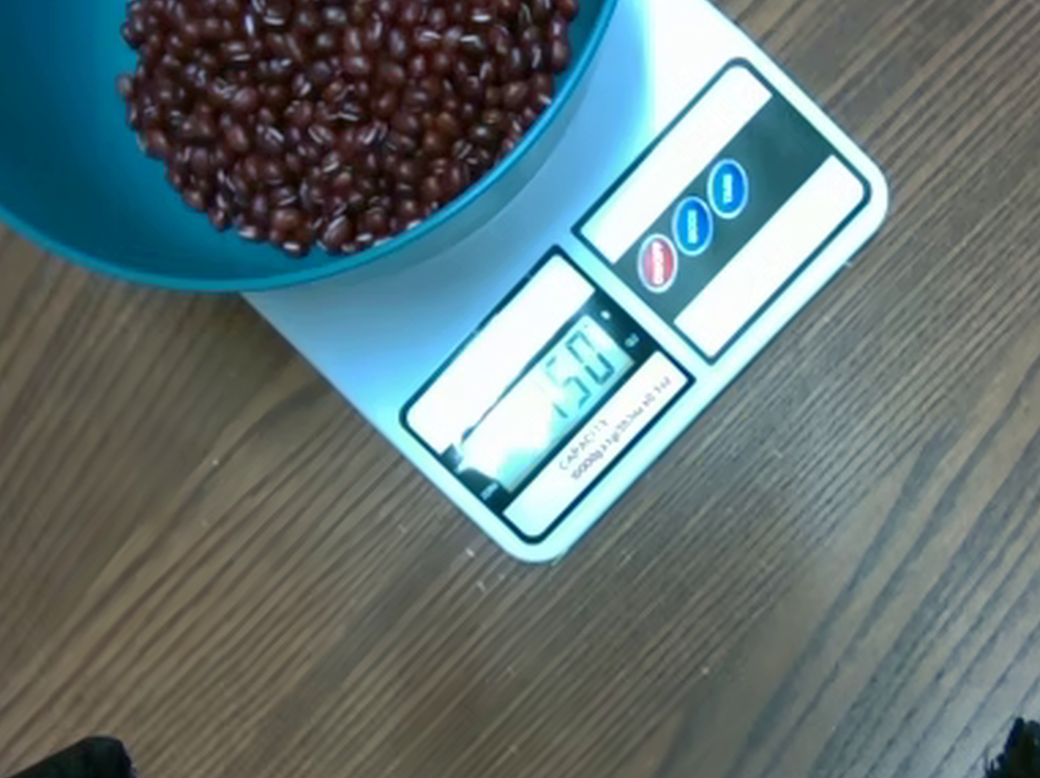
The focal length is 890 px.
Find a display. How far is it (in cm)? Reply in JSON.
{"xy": [582, 367], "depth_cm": 25.4}
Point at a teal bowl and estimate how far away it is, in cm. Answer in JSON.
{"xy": [6, 55], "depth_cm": 21.5}
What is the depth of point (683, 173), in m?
0.250
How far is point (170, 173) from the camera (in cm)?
23.4
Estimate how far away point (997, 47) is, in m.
0.261
